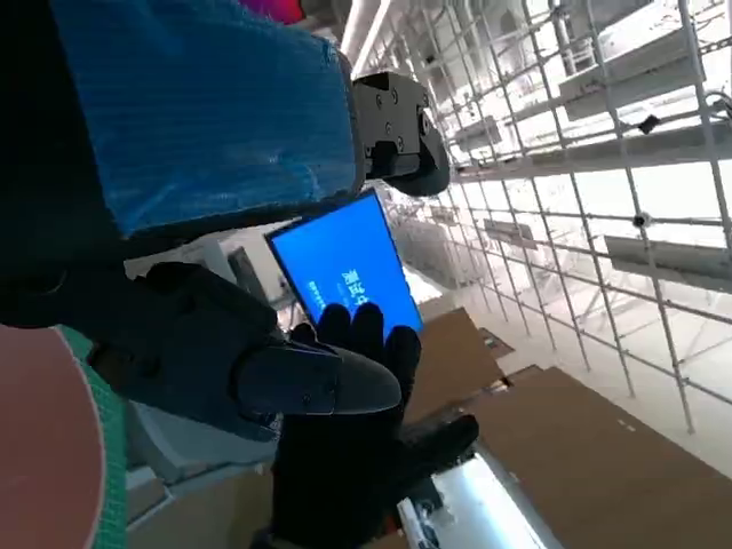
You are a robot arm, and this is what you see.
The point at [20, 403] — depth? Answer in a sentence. Relative to the camera, the point at [20, 403] sits at a depth of 0.29 m.
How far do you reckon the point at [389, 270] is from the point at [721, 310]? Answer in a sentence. From the point at [389, 270] to the point at [721, 310] it is 2.64 m.
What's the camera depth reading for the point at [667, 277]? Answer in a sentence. The estimated depth of the point at [667, 277] from the camera is 3.12 m.
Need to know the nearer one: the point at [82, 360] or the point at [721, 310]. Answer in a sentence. From the camera's viewpoint, the closer of the point at [82, 360] and the point at [721, 310] is the point at [82, 360].
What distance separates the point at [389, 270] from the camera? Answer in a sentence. The camera sees the point at [389, 270] at a depth of 1.47 m.
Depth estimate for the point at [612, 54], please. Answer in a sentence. The distance from the camera to the point at [612, 54] is 2.76 m.
